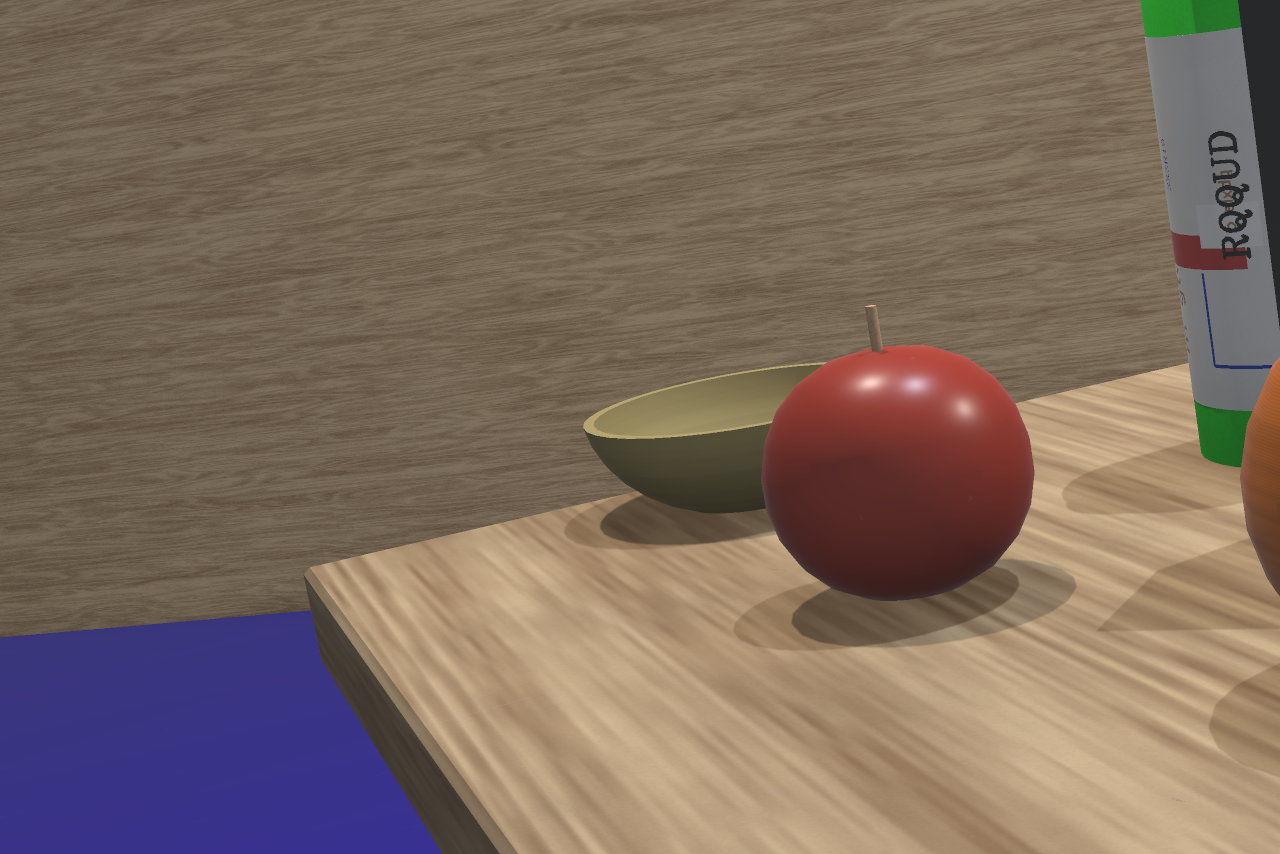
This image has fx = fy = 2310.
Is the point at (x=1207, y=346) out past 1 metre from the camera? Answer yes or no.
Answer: no
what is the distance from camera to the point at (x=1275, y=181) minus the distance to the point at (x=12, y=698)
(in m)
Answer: about -3.59 metres
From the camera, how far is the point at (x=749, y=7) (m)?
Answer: about 3.81 metres
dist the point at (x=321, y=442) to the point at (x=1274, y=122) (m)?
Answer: about 3.83 metres
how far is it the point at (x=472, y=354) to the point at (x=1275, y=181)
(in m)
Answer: about 3.65 metres
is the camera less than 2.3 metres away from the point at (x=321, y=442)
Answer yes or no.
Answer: no
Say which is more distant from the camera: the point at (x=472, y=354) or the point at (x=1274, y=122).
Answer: the point at (x=472, y=354)
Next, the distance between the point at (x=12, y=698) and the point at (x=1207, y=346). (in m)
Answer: about 3.74 metres
